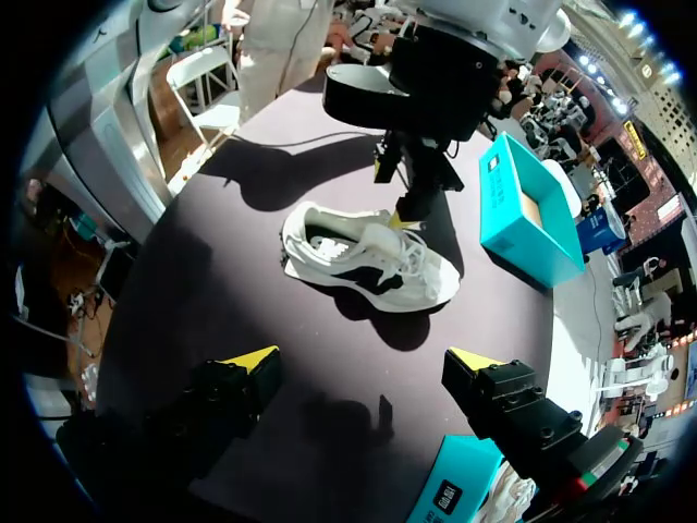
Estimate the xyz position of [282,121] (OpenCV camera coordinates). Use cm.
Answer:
(-20.5, -37.0, 46.8)

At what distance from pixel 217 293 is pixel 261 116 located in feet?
1.53

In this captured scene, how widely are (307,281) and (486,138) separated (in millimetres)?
893

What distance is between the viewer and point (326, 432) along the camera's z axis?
273mm

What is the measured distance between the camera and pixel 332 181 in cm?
43.3

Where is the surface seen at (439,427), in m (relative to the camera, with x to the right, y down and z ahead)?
(0.131, 0.278, 0.314)

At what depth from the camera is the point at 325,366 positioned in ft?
1.02

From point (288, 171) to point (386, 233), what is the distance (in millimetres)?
271

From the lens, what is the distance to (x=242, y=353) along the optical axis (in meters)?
0.28

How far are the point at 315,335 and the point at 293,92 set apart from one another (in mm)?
692

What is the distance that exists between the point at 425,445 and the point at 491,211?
20.10 inches

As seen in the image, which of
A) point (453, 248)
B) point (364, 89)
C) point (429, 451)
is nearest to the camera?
point (364, 89)

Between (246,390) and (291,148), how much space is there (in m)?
0.50

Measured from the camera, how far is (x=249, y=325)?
302mm

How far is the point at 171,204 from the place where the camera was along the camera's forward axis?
0.32 m

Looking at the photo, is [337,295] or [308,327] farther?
[337,295]

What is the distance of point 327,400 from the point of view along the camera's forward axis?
11.53 inches

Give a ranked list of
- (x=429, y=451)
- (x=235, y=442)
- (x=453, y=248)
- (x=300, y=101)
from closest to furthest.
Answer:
(x=235, y=442)
(x=429, y=451)
(x=453, y=248)
(x=300, y=101)

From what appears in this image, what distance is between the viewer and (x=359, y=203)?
43.1 cm

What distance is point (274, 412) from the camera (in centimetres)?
26.6

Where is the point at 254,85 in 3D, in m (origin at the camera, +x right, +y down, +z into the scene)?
(-0.453, -0.754, 0.642)

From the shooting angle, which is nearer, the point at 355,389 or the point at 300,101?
the point at 355,389
